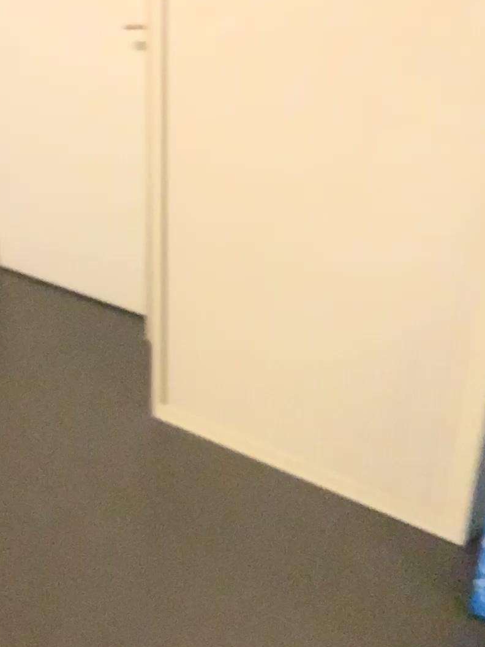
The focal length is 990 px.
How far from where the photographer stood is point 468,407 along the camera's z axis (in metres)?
2.30

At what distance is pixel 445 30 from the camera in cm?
205

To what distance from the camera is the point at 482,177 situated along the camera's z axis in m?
2.10

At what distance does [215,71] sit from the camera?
241cm

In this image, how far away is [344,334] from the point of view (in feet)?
7.99

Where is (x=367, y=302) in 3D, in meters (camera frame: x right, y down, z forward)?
(0.30, -0.05, 2.37)

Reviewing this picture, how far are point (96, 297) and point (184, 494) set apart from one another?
131 centimetres

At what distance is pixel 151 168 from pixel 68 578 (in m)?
1.07

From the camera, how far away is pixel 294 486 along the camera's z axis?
8.60 feet

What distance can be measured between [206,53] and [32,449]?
1155 mm

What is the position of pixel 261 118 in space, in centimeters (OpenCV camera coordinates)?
(5, -49, 238)

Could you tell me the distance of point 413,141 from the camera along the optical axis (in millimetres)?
2165

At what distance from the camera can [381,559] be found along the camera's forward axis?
234 centimetres

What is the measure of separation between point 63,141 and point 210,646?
6.92 ft

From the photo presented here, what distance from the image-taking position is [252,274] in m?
2.55

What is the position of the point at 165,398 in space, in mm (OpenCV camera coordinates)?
(-225, 219, 2874)
